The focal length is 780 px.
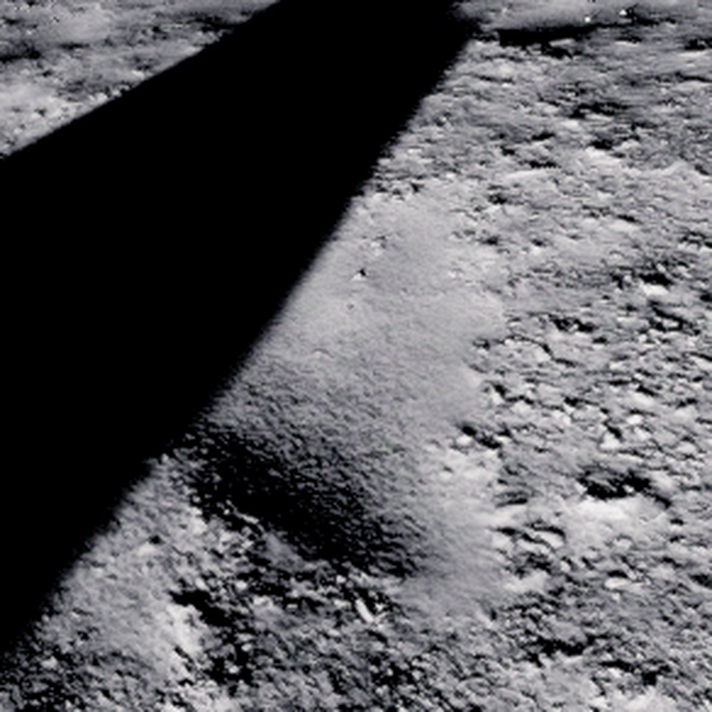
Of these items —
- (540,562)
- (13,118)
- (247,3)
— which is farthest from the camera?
(247,3)

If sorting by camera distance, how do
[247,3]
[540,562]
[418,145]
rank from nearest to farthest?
1. [540,562]
2. [418,145]
3. [247,3]

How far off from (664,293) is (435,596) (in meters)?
1.25

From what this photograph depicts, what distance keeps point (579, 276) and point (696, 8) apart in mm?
2421

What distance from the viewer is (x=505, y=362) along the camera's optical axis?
2.46 metres

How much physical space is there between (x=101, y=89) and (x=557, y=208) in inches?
129

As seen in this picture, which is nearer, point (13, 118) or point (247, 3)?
point (13, 118)

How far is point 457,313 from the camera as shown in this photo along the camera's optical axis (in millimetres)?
2668

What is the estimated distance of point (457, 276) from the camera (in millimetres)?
2802

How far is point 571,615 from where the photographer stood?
1.87 metres

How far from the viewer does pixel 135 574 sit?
88.1 inches

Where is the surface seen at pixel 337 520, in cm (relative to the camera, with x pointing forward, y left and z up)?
(220, 4, -44)

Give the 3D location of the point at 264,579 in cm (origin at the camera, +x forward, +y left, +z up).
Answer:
(213, 23, -57)

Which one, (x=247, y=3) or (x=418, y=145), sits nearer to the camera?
(x=418, y=145)

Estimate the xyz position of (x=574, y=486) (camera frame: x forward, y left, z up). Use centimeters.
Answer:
(210, -59, -34)

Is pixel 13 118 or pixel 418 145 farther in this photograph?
pixel 13 118

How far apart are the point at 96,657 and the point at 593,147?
2579 millimetres

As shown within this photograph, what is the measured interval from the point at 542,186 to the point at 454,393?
112 centimetres

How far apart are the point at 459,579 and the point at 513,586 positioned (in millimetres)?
134

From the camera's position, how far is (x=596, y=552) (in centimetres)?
196

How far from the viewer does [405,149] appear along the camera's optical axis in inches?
138

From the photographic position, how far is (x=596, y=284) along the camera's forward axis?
260 cm

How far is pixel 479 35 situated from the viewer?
434 centimetres
